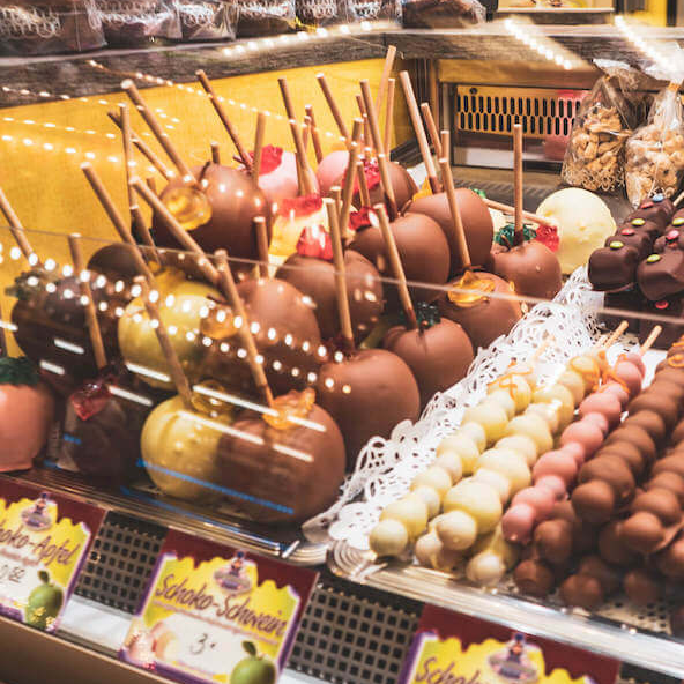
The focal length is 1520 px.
### More than 100 mm wide: is that true of the chocolate apple on stick at (276, 441)? Answer yes or no.
No

### What's the range from the camera to the wooden stick at (243, 326) in mm?
Around 942 mm

### depth from camera for the chocolate apple on stick at (276, 441)
(in mm)
Around 941 mm

